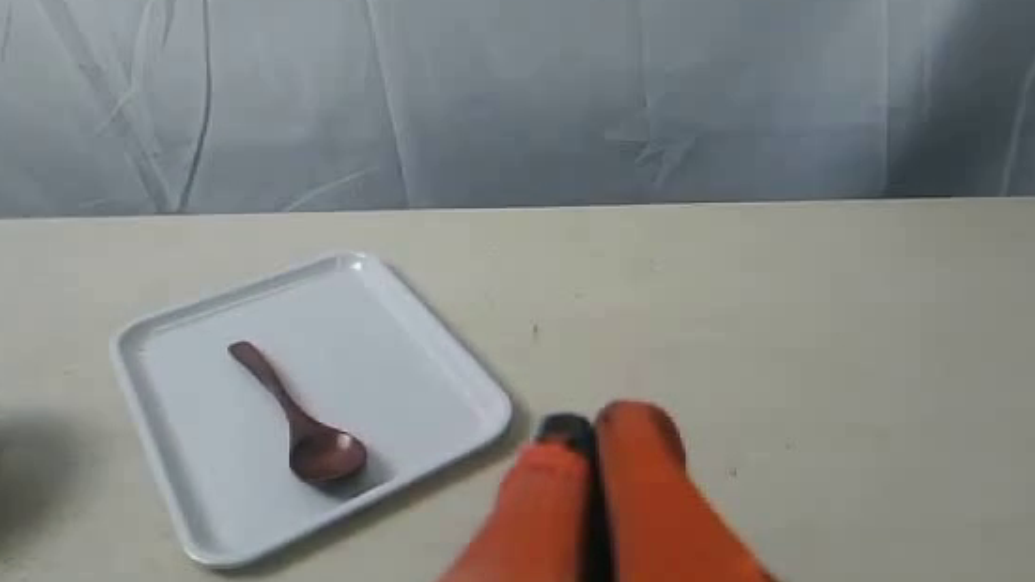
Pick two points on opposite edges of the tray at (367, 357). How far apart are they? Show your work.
Physical size ≈ 19.7 cm
Edge pixels: (149, 462), (440, 323)
Size in pixels = √((440 - 149)² + (462 - 323)²) = 322 px
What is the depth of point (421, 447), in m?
0.555
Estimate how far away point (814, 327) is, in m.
0.649
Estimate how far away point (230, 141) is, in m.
0.912
